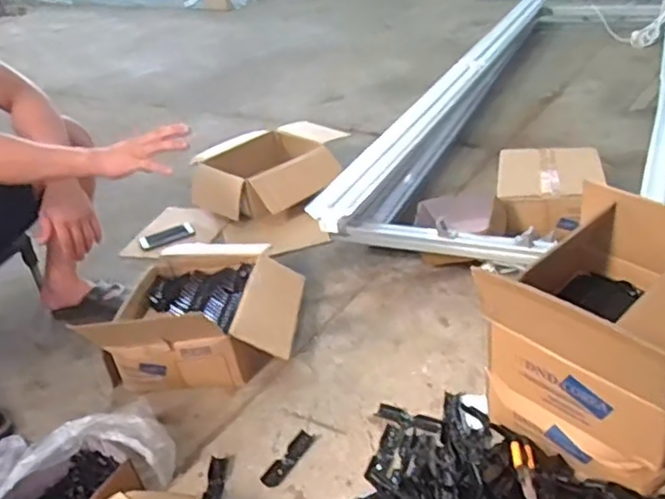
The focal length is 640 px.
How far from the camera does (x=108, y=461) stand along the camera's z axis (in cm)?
116.5

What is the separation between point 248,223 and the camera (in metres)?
1.93

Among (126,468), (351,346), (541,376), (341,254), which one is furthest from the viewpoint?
(341,254)

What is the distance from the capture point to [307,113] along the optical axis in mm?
2433

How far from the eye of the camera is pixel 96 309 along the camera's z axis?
1611 mm

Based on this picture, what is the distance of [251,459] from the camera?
1.18 metres

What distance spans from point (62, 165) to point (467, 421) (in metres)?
0.89

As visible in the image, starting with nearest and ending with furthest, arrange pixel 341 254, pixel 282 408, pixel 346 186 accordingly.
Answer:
1. pixel 282 408
2. pixel 346 186
3. pixel 341 254

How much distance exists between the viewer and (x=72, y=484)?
1151 millimetres

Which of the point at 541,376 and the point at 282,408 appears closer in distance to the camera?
the point at 541,376

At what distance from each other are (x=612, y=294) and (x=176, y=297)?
0.94 meters

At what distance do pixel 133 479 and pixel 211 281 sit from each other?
0.51 metres

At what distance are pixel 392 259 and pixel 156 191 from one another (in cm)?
96.6

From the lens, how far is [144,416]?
46.73 inches

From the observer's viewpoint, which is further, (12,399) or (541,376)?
(12,399)

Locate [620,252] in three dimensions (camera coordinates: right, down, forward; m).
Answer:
(0.494, 0.005, 1.063)

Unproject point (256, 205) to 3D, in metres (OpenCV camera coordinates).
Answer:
(-0.221, -0.129, 1.904)

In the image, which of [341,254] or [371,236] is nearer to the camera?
[371,236]

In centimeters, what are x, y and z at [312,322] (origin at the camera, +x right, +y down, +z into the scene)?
(-4.6, 17.1, 150.0)

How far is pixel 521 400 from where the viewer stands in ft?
3.44

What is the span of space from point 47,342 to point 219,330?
530 mm

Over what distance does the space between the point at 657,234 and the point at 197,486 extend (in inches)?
35.38

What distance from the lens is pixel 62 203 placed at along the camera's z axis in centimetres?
134.4
